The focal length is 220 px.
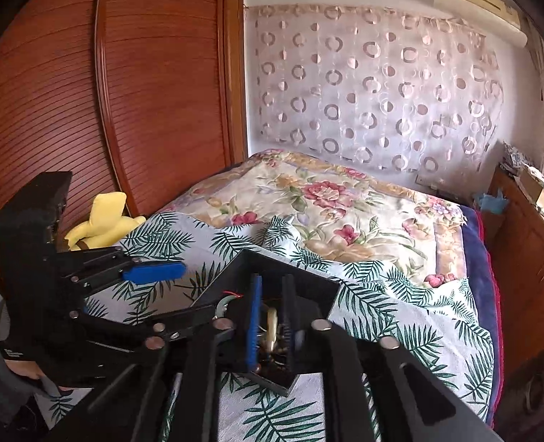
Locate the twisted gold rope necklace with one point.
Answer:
[272,328]

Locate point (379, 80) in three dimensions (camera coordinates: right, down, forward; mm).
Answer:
(862, -1140, 1356)

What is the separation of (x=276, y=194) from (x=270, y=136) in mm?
1341

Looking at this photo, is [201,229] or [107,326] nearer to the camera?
[107,326]

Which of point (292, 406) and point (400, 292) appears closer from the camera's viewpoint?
point (292, 406)

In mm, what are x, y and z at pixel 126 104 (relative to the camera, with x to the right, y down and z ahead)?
(-577, -468, 644)

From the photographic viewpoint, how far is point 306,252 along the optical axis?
28.11 inches

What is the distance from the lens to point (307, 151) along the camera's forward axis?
204.8cm

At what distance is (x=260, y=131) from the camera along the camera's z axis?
2.174m

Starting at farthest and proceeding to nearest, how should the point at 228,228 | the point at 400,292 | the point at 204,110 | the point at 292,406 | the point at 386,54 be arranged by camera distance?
the point at 386,54 > the point at 204,110 > the point at 228,228 > the point at 400,292 > the point at 292,406

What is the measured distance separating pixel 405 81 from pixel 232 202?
163.0 centimetres

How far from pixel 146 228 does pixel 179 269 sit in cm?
27.8

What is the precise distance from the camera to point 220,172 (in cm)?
119.8

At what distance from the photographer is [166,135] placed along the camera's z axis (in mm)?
892

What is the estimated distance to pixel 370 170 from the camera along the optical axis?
6.009ft

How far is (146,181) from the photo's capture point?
0.870 meters

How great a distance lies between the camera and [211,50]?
0.883 meters

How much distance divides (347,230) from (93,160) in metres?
1.044
